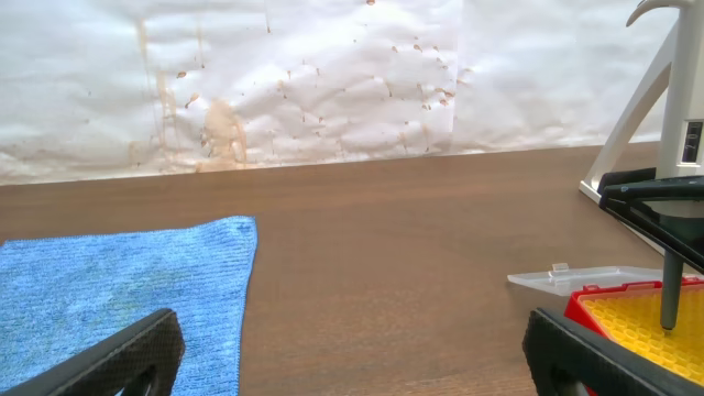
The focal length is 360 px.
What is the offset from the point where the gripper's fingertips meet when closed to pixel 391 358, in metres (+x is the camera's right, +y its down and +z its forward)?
(0.037, 0.091, 0.187)

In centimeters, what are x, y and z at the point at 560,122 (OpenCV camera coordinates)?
(39.1, -14.0, 64.3)

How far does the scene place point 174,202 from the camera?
513 mm

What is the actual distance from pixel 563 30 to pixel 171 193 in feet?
2.21

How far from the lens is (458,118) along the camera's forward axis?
2.024 ft

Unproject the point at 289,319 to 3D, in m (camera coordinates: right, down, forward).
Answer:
(-0.049, 0.108, 0.320)

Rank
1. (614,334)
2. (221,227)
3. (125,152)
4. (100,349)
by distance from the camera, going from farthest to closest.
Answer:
1. (125,152)
2. (221,227)
3. (614,334)
4. (100,349)

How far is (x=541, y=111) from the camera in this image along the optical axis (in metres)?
0.63

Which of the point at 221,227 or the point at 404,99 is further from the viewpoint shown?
the point at 404,99

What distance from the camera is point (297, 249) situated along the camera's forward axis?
0.41 metres

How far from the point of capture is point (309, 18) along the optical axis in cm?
52.5

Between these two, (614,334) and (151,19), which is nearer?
(614,334)

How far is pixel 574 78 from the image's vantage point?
61.0 cm

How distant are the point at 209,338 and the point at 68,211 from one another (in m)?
0.35

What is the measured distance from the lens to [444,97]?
1.960 feet

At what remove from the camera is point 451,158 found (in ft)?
2.06

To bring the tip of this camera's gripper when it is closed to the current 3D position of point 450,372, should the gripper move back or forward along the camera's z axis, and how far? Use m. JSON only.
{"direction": "forward", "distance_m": 0.174}

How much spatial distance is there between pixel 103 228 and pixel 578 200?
0.64m

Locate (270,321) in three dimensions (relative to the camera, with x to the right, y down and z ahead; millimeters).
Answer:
(-67, 109, 318)

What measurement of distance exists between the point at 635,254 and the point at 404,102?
37.4 cm

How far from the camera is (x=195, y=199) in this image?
0.52 m

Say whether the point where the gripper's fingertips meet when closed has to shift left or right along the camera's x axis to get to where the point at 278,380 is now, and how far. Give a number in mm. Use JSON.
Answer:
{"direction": "left", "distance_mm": 50}

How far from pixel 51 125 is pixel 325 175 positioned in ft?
1.42

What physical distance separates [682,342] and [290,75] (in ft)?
1.73

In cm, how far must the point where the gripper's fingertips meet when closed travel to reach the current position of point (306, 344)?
21.9

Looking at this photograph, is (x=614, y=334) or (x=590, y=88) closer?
(x=614, y=334)

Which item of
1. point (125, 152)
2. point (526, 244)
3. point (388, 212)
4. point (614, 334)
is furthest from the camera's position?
point (125, 152)
